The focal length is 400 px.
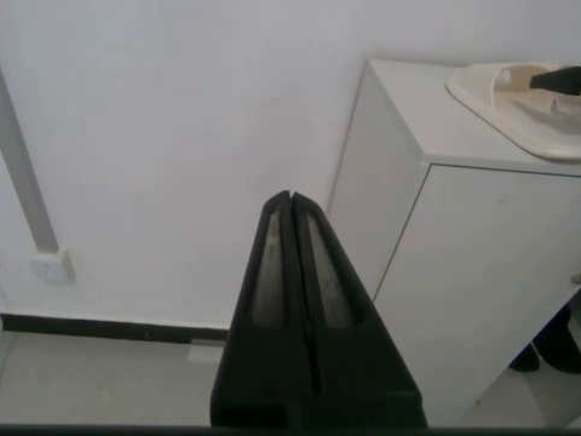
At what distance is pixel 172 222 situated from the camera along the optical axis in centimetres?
55.9

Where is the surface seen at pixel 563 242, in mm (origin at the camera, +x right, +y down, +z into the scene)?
(229, 21, 349)

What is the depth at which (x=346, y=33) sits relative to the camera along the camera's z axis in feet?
1.414

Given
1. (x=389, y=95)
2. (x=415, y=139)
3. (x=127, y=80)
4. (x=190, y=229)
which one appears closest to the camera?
(x=415, y=139)

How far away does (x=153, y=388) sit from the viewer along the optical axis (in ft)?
2.177

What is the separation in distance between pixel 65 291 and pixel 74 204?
192mm

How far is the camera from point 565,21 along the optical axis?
0.454m

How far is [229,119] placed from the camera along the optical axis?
1.559ft

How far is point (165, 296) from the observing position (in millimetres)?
653

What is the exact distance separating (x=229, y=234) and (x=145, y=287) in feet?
0.605

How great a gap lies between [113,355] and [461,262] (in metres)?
0.615

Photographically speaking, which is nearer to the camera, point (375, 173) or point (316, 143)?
point (375, 173)

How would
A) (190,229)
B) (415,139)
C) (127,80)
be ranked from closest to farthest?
(415,139)
(127,80)
(190,229)

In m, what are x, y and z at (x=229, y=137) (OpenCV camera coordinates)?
(-0.077, -0.101, 0.489)

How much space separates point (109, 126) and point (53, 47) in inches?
3.94

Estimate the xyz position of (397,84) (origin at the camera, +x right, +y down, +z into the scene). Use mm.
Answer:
(101, -127, 384)

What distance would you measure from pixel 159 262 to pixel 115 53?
0.312 metres

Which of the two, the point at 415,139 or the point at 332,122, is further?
the point at 332,122

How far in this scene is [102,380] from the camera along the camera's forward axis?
2.148ft

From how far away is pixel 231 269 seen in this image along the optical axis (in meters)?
0.625

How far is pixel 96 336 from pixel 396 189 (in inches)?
24.63

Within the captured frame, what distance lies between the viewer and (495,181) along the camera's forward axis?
0.301m
